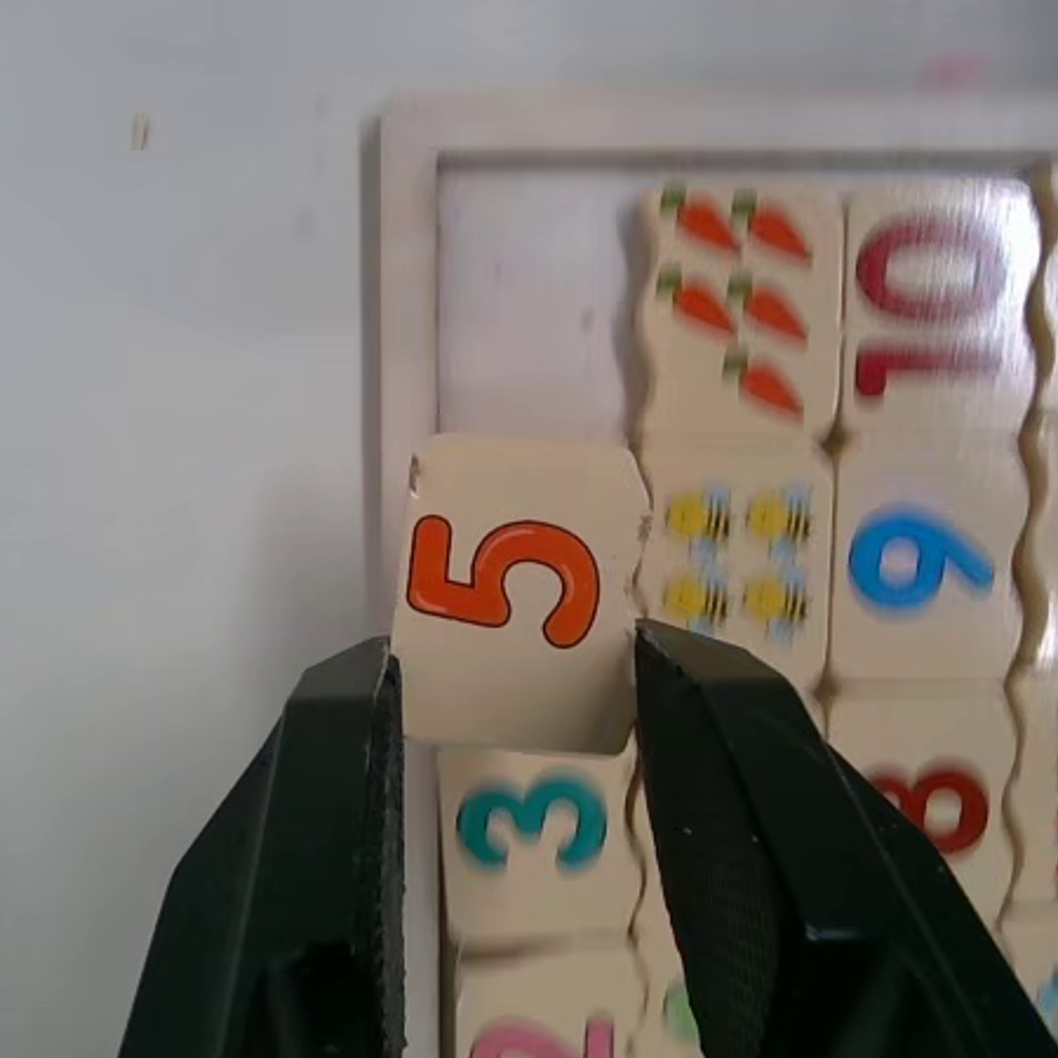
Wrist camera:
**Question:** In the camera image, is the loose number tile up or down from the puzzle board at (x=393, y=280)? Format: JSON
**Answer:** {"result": "down"}

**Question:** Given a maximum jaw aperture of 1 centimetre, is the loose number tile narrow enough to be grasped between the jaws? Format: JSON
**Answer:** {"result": false}

